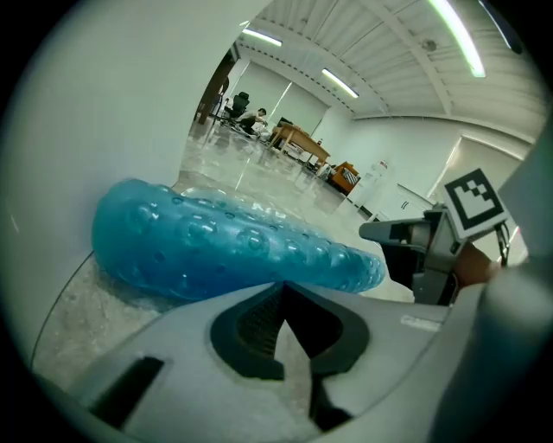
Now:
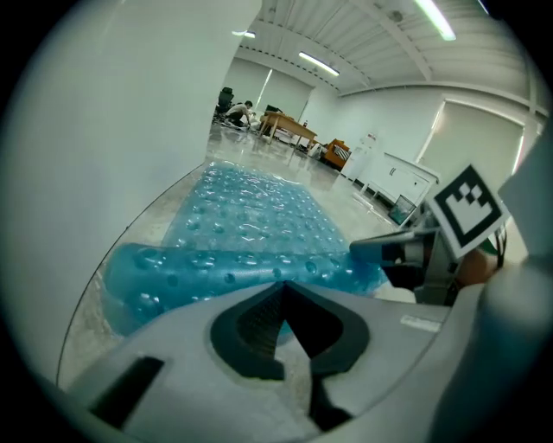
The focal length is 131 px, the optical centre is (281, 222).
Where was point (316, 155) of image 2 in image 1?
[324, 175]
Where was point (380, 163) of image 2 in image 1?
[390, 193]
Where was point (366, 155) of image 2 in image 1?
[376, 183]
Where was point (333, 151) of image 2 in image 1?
[341, 174]
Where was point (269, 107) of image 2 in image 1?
[283, 119]
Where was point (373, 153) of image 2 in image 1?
[384, 182]
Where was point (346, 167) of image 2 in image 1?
[353, 192]
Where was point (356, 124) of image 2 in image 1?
[368, 149]
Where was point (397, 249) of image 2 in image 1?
on the gripper
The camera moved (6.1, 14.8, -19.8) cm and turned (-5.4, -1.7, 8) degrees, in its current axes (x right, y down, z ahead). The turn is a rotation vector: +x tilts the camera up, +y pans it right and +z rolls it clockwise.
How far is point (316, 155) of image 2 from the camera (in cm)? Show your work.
Match in image 1: (324, 175)
Lens distortion: small
Without the rotation = (324, 175) rotated by (5.4, 1.7, -8) degrees = (322, 154)
Shift in x = 322 − 316 = 6 px, too small to triangulate
Estimated depth ≈ 305.5 cm
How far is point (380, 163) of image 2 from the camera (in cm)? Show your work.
Match in image 1: (390, 193)
Lens distortion: too large to triangulate
Estimated depth ≈ 179.2 cm
